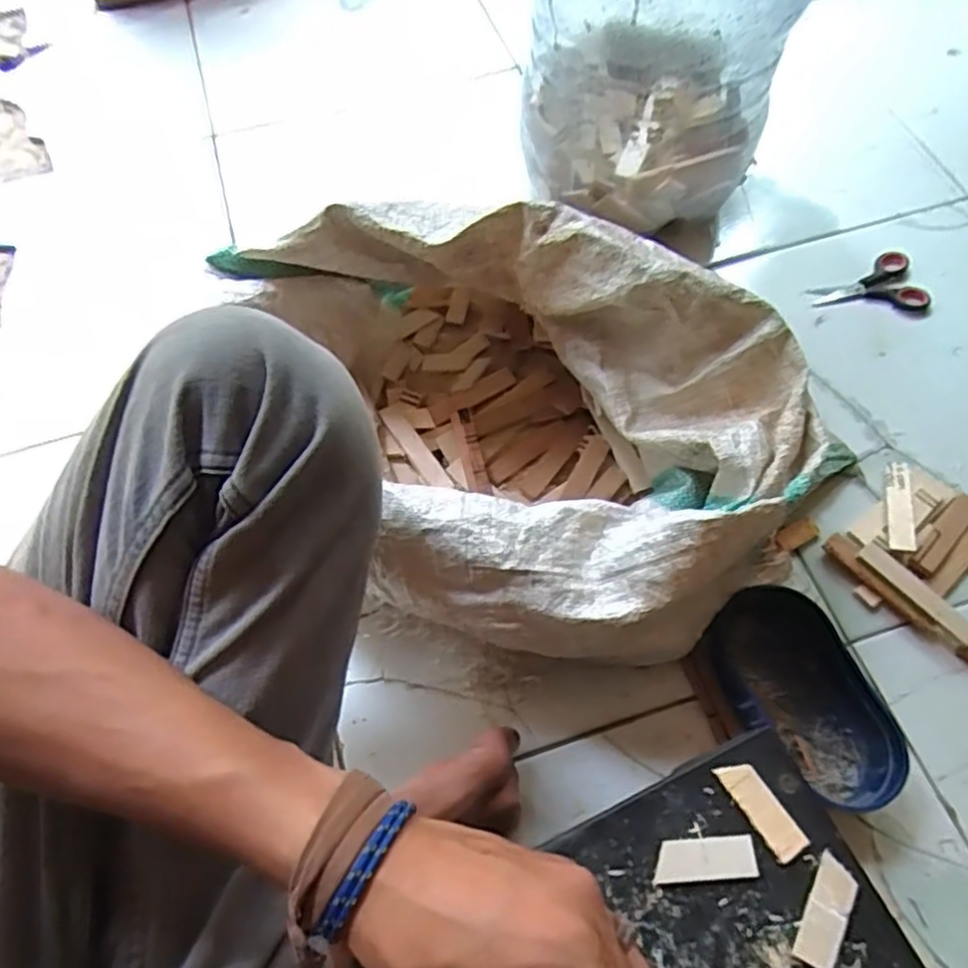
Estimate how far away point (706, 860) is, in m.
0.350
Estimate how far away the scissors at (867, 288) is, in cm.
70.4
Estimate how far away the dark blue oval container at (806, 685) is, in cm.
50.1
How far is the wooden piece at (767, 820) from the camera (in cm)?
36.2
